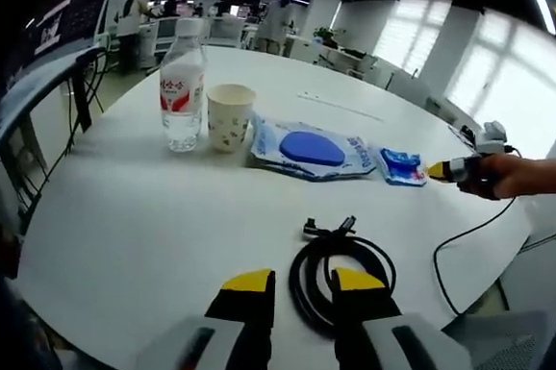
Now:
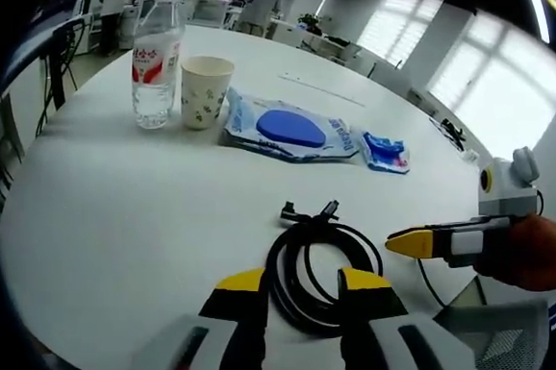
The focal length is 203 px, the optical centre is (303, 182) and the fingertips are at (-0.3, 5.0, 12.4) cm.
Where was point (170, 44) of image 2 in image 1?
[195, 76]
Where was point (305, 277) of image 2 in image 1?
[324, 285]
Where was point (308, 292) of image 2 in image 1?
[327, 299]
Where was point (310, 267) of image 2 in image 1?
[329, 276]
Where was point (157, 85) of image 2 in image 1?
[185, 112]
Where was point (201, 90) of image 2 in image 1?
[227, 118]
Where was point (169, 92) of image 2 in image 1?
[197, 119]
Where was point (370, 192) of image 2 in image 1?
[387, 206]
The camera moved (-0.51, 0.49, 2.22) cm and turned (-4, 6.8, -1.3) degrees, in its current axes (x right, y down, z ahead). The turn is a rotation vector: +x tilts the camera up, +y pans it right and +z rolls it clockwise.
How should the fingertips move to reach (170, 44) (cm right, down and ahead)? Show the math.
Match in image 1: (195, 76)
Lens distortion: too large to triangulate
Depth ≈ 13.6 cm
Right of the camera ≈ -13.4 cm
Down from the camera ≈ -13.9 cm
Offset = (right, down, depth) - fingertips = (-13.4, -13.9, 13.6) - (-0.3, 5.0, 12.4) = (-13.1, -18.9, 1.2) cm
Is that point where the fingertips would close? no
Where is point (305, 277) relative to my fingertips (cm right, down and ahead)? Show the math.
Match in image 1: (324, 285)
Lens distortion: small
With the camera's turn undone = (324, 285) rotated by (4, -6.8, 1.3) degrees = (297, 268)
Shift in y = 268 - 277 = -9 px, too small to triangulate
Depth ≈ 16.7 cm
Right of the camera ≈ 0.2 cm
Down from the camera ≈ 8.5 cm
Offset = (right, down, depth) - fingertips = (0.2, 8.5, 16.7) - (-0.3, 5.0, 12.4) = (0.5, 3.5, 4.3) cm
Is that point where the fingertips would close? no
